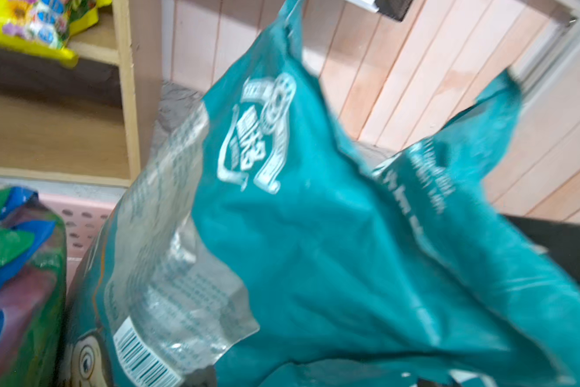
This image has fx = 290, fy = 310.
The pink basket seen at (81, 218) sideways from the fingers: how far? Left by 8.6 inches.
Where do I need to move, side to side and up and down, to be pointing at the yellow fertilizer bag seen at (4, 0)? Left by 8.8 inches, then up by 4.7 inches.
